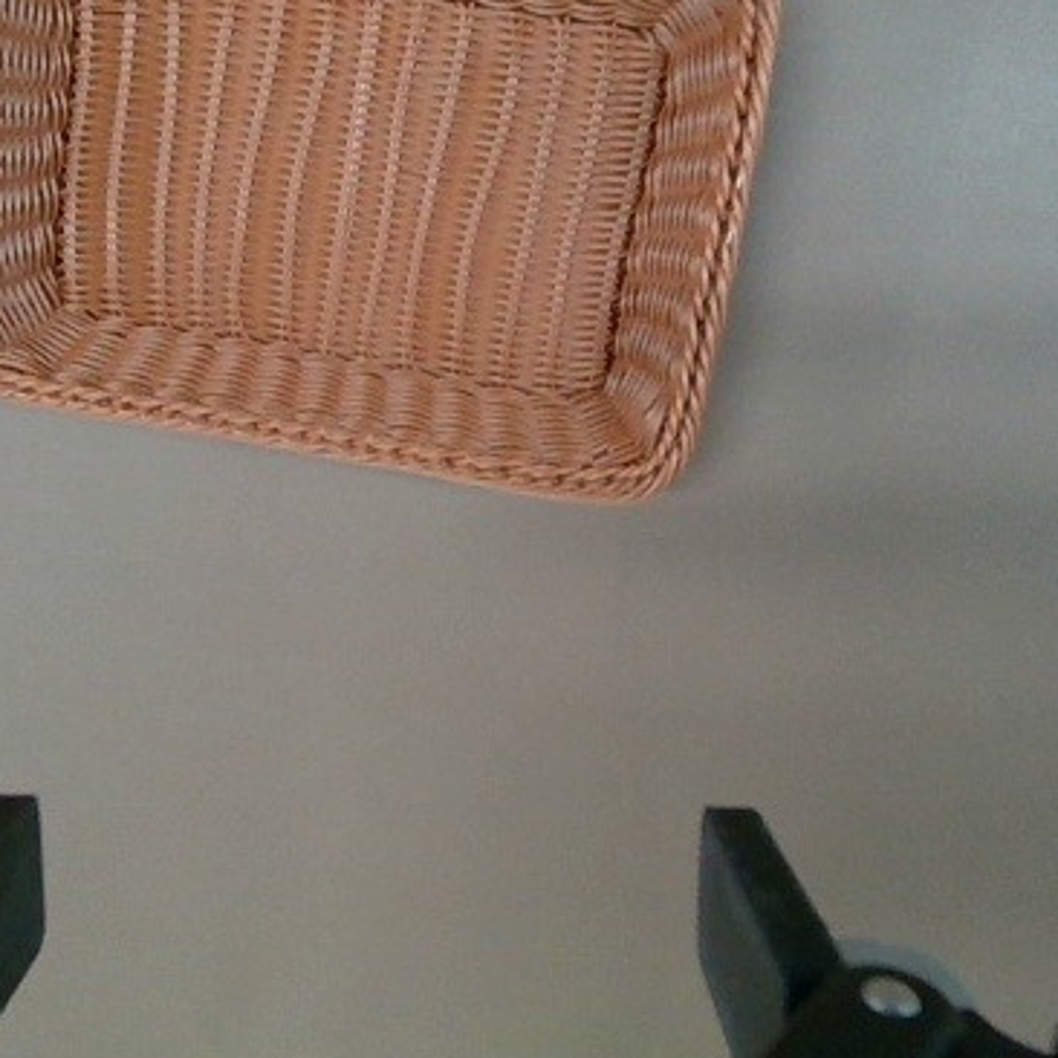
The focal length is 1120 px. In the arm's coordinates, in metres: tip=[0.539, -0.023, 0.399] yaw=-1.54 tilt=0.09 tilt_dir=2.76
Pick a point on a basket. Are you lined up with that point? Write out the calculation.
Basket: pixel (348, 157)
Spot straight below the gripper: (448, 450)
Gap right in the picture ≈ -0.045 m
Gap up in the picture ≈ 0.131 m
Picture right, in the arm's axes = (cos(yaw), sin(yaw)) = (cos(-1.54), sin(-1.54)) = (0.031, -1.000)
Picture up, in the arm's axes = (-sin(yaw), cos(yaw)) = (1.000, 0.031)
Move = gap right × picture right + gap up × picture up = -0.045 × (0.031, -1.000) + 0.131 × (1.000, 0.031) = (0.130, 0.049) m
Goal = tip + move = (0.539, -0.023) + (0.130, 0.049) = (0.669, 0.026) m
Length of the move = √(0.130² + 0.049²) = 0.139 m
Lined up (within 0.02 m)? 0.139 ≥ 0.02, so no
